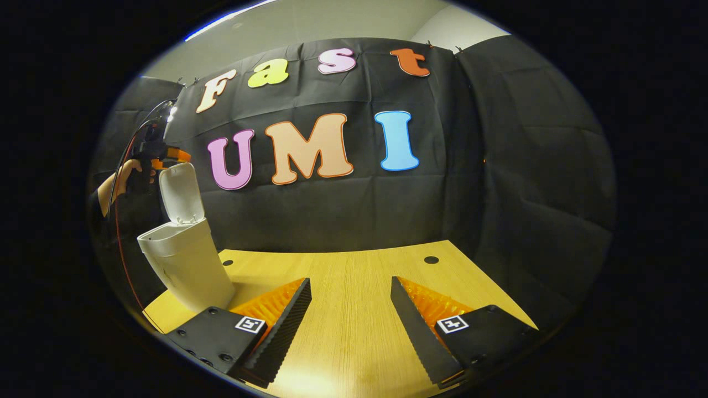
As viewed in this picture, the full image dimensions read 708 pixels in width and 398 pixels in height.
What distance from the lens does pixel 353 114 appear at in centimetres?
60.7

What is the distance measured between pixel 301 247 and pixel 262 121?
64.8 centimetres

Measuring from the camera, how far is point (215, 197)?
27.96 inches

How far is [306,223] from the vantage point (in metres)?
0.74

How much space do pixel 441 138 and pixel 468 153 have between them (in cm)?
15.3

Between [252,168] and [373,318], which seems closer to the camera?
[373,318]

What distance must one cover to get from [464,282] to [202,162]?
4.007 ft

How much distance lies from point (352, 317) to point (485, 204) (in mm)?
794

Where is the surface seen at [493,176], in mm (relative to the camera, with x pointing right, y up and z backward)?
(650, 204, -617)

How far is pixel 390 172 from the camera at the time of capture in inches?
26.52

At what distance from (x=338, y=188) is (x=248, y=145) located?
451 millimetres

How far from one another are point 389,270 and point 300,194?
0.47 m

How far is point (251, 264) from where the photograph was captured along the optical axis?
64.3 centimetres

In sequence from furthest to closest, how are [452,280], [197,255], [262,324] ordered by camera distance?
[452,280] > [197,255] > [262,324]

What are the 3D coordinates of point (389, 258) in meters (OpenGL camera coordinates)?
(0.147, -0.177, -0.644)

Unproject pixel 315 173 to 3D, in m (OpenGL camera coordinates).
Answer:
(-0.131, 0.190, -0.679)

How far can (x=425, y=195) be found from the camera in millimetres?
696

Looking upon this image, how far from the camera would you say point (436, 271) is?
0.51 m

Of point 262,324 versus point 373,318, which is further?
point 373,318

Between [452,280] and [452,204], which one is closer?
[452,280]

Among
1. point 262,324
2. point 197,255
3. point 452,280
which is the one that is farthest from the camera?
point 452,280

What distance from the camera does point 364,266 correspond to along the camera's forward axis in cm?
60.9

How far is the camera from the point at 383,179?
68.2 centimetres
